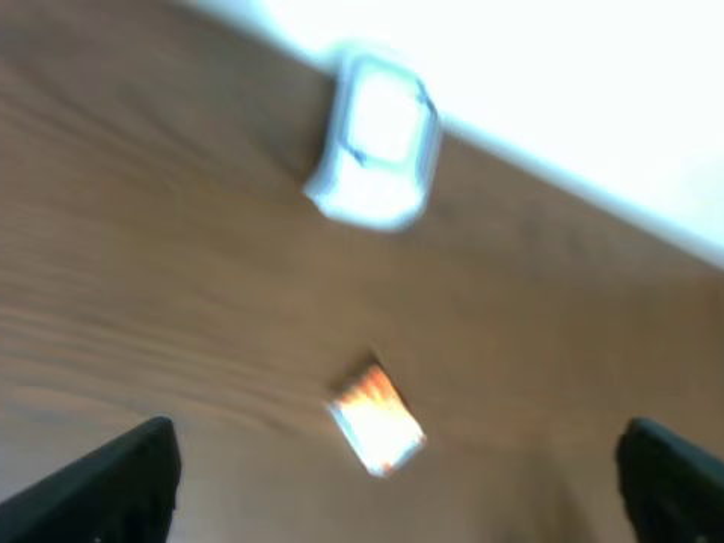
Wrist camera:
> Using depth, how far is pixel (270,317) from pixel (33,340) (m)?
Best guess: 0.162 m.
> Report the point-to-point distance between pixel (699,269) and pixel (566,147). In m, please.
I get 0.415 m.
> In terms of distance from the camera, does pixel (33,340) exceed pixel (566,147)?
No
